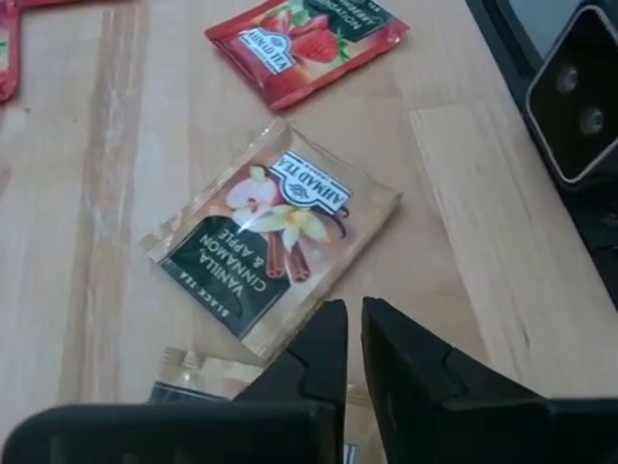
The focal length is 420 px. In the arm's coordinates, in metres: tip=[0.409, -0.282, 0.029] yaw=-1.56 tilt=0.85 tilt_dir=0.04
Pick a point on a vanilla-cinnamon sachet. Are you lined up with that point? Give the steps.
Vanilla-cinnamon sachet: at (269, 235)
Where the gripper would land if it went straight down: (345, 334)
Offset right in the picture ≈ -0.025 m
Offset up in the picture ≈ 0.033 m
Picture right, in the arm's axes = (cos(yaw), sin(yaw)) = (cos(-1.56), sin(-1.56)) = (0.011, -1.000)
Picture up, in the arm's axes = (-sin(yaw), cos(yaw)) = (1.000, 0.011)
Move = offset right × picture right + offset up × picture up = -0.025 × (0.011, -1.000) + 0.033 × (1.000, 0.011) = (0.033, 0.025) m
Goal = tip + move = (0.409, -0.282) + (0.033, 0.025) = (0.442, -0.257) m
Length of the move = √(0.033² + 0.025²) = 0.041 m
Lined up (within 0.02 m)? 0.041 ≥ 0.02, so no
